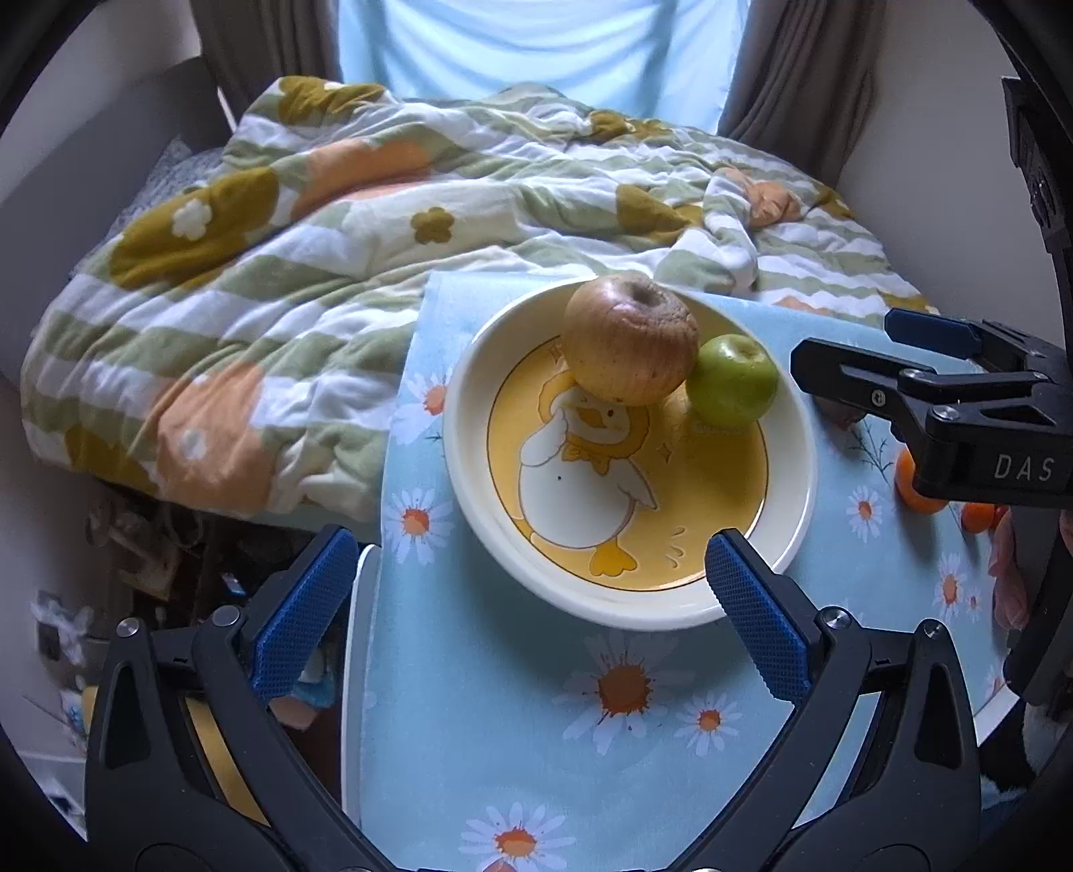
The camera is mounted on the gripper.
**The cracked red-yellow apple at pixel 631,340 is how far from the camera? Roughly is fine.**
Around 18 cm.

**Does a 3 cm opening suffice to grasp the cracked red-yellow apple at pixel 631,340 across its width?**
No

